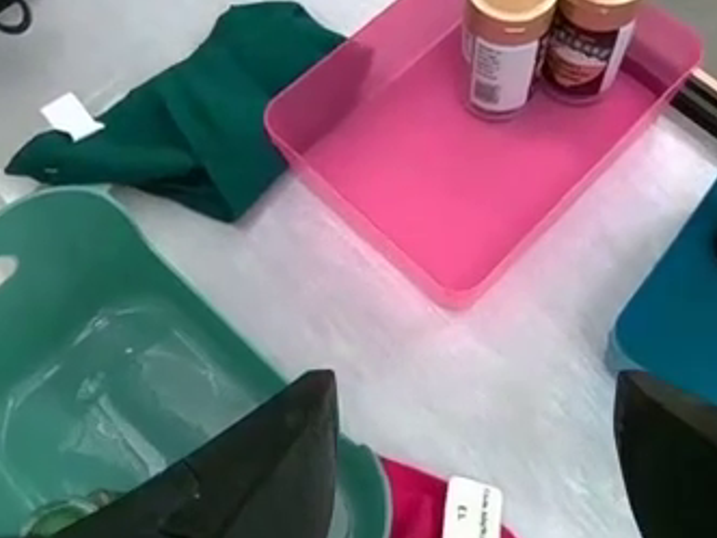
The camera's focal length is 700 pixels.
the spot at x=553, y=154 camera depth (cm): 51.3
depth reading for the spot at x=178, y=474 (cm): 7.2
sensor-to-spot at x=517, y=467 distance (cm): 43.4
